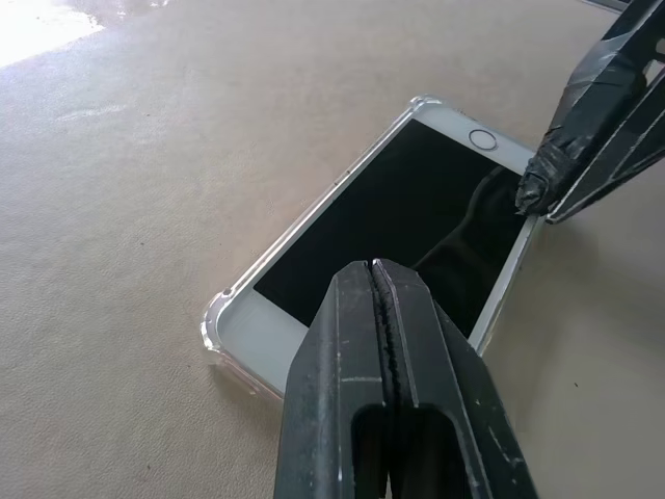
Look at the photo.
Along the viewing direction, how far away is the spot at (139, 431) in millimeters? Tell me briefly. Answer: The spot at (139, 431) sits about 84 mm away.
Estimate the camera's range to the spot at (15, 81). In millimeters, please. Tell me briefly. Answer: Estimated at 138 mm.
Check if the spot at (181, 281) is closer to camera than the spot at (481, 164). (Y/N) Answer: Y.
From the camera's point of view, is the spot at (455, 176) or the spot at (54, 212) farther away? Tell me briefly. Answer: My answer is the spot at (455, 176).
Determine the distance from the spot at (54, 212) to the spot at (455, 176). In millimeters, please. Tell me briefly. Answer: Roughly 124 mm in a straight line.
